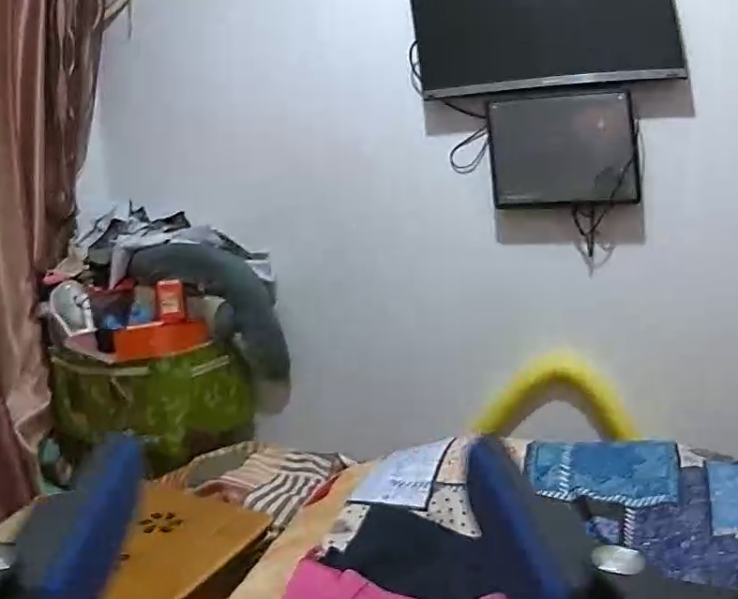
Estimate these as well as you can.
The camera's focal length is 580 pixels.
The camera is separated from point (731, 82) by 1.24 m.
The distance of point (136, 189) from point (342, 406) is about 1.15 m.
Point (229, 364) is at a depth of 1.82 m.
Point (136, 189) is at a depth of 2.09 m.
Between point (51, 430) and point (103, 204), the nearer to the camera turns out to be point (51, 430).
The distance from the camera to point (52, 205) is 1.89 m.
